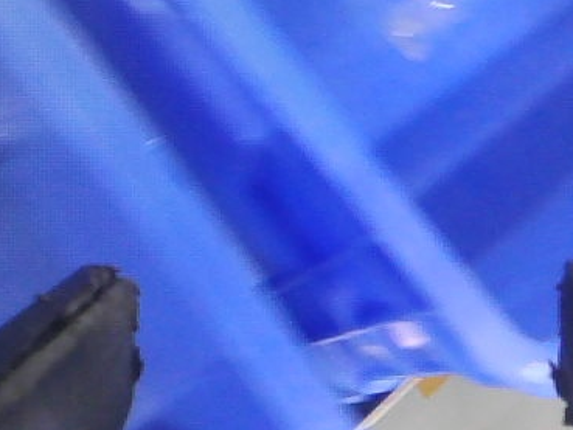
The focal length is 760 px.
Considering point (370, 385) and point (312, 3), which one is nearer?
point (370, 385)

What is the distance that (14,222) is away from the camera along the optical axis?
36.5 centimetres

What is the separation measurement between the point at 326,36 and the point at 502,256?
163 millimetres

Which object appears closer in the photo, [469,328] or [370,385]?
[469,328]

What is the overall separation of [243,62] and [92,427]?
15.1 cm

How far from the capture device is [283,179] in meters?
0.270

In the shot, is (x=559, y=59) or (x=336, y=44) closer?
(x=336, y=44)

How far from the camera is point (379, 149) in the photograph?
436mm

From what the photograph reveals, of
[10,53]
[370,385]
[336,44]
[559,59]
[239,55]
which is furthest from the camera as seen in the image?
[559,59]

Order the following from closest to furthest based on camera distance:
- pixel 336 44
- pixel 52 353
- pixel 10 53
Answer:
1. pixel 52 353
2. pixel 10 53
3. pixel 336 44

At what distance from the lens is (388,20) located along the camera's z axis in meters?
0.464

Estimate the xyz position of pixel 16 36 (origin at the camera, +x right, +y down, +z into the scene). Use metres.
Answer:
(-0.074, -0.049, 0.214)

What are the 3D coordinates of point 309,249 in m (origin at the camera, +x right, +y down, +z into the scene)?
(0.009, 0.013, 0.291)

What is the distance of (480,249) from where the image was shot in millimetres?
432

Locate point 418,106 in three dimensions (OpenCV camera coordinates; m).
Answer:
(0.079, -0.065, 0.452)

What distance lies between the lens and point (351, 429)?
0.214 metres

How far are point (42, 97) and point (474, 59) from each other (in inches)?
12.89

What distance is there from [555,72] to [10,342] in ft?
1.516

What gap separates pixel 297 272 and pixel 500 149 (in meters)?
0.200

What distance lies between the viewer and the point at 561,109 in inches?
18.92

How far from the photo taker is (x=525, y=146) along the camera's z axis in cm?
46.3

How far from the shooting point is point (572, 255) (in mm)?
311

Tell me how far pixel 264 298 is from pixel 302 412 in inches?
1.23
